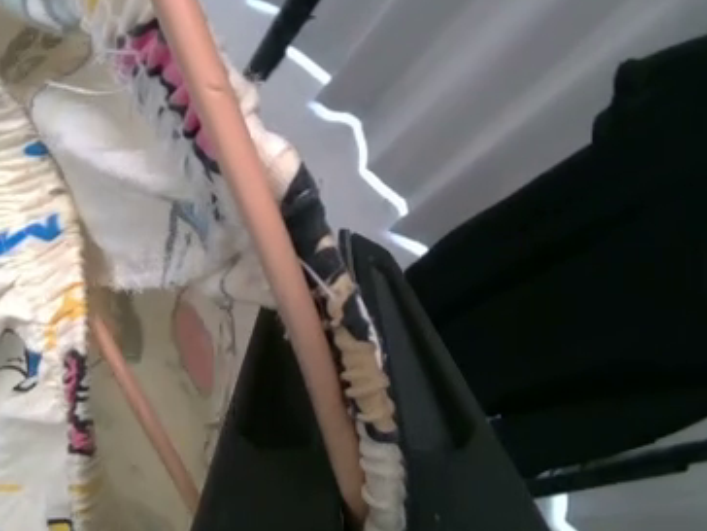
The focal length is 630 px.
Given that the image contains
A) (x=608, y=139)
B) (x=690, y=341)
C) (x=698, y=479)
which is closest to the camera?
(x=690, y=341)

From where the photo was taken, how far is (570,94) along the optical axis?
48.96 inches

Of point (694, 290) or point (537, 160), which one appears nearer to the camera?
point (694, 290)

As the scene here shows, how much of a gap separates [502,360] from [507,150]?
31.14 inches

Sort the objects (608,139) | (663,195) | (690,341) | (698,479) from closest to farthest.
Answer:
(690,341), (663,195), (608,139), (698,479)

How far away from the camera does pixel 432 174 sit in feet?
5.036

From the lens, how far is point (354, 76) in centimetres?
161.3

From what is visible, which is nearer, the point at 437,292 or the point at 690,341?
the point at 690,341

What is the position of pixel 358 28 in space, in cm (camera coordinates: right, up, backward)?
(0.7, 57.9, -156.1)

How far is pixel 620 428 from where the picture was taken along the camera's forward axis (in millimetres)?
563

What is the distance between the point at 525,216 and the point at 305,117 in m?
0.977

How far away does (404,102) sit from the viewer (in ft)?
4.993

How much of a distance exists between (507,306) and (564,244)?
87 millimetres

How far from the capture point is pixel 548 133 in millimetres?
1299

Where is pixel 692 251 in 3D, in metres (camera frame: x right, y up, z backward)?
(0.276, 0.011, -0.553)

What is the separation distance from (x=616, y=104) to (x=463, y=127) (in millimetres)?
648

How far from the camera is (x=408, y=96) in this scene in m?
1.514

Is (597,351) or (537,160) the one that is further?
(537,160)

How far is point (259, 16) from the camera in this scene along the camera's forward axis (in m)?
1.695

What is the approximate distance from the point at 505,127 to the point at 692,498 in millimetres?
814

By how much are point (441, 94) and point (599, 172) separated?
779 millimetres

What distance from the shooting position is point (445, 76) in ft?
4.664

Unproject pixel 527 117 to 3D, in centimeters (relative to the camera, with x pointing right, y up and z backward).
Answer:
(34.2, 29.5, -131.6)
